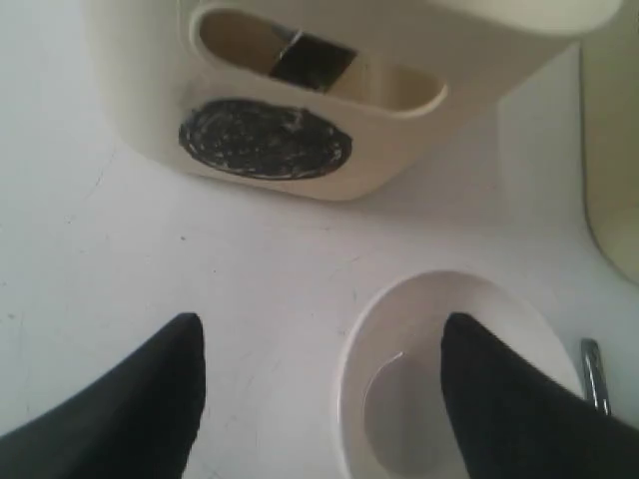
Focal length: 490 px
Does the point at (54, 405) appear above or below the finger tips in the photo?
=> below
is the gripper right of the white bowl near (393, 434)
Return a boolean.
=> false
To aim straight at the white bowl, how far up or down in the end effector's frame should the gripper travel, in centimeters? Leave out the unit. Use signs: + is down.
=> 10.5
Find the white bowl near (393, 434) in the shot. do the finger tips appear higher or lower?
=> higher
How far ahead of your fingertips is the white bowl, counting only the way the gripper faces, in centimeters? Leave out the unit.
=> 8.1
